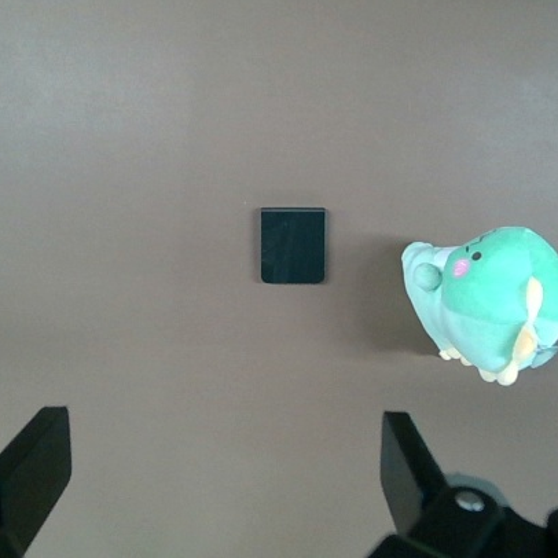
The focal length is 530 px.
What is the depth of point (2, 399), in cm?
63.2
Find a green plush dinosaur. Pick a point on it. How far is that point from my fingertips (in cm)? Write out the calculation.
Where the fingertips would meet: pixel (230, 423), depth ≈ 16.4 cm
Green plush dinosaur: pixel (489, 297), depth ≈ 43.0 cm
Forward = object depth − fingertip depth = 43.0 − 16.4 = 26.6 cm
Right of the fingertips ≈ 19.3 cm
Down from the fingertips ≈ -0.5 cm
Straight-line distance = √(forward² + right² + down²) = √(26.6² + 19.3² + (-0.5)²) = 32.9 cm
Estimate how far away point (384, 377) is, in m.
0.62
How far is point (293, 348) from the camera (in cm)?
61.6
